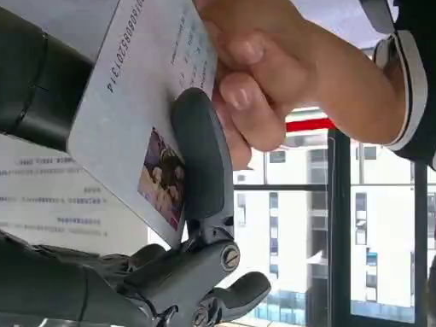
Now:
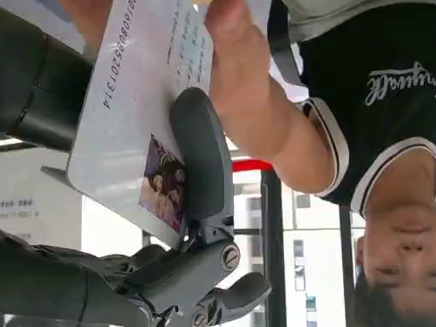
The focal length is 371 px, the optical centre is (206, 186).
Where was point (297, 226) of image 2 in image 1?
[364, 179]
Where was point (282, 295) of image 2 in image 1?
[347, 249]
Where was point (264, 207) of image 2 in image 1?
[331, 158]
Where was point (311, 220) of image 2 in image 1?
[378, 173]
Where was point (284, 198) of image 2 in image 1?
[353, 149]
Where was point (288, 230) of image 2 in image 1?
[354, 183]
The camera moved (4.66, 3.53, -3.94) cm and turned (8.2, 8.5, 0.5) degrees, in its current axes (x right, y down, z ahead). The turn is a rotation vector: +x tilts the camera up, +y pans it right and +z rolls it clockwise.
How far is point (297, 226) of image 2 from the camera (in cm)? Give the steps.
In image 1: (364, 179)
Lens distortion: small
Corrected for the turn = (364, 179) rotated by (-8.2, -8.5, -0.5) degrees = (303, 230)
Parallax in x = 303 - 297 = 6 px, too small to triangulate
Depth ≈ 373.3 cm
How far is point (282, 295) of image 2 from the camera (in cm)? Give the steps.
In image 1: (347, 249)
Lens distortion: small
Corrected for the turn = (347, 249) rotated by (-8.2, -8.5, -0.5) degrees = (291, 300)
Parallax in x = 291 - 282 = 9 px, too small to triangulate
Depth ≈ 348.9 cm
